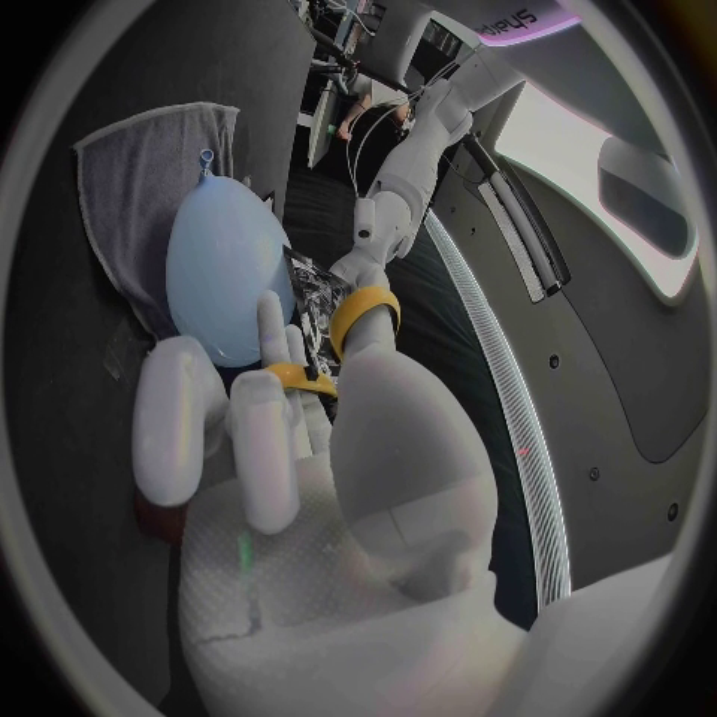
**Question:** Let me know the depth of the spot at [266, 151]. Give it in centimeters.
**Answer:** 37.3 cm

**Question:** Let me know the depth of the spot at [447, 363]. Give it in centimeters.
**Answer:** 128.9 cm

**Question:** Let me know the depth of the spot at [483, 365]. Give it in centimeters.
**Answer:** 147.4 cm

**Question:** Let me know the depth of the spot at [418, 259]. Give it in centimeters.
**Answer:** 185.4 cm

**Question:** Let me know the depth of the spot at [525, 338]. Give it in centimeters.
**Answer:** 121.0 cm

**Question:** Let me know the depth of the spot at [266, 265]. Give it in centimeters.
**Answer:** 18.7 cm

